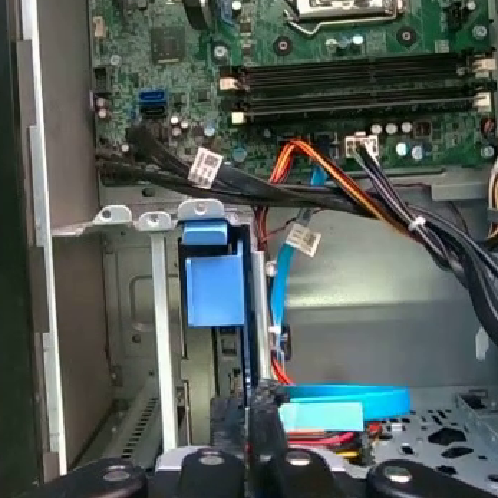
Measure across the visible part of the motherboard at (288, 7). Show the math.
True span ~ 24.6 cm
Endpoints: (91, 11), (488, 4)
Span in the image = sqrt((488 - 91)**2 + (11 - 4)**2) = 397 px
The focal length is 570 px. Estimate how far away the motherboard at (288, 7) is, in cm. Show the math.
Distance from the camera = focal length * true span / span in the image = 570 * 24.6 / 397 = 35.3 cm
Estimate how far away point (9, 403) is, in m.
0.204
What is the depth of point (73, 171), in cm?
30.9
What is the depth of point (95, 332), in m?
0.343
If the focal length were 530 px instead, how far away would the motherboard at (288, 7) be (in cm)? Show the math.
Distance from the camera = focal length * true span / span in the image = 530 * 24.6 / 397 = 32.8 cm
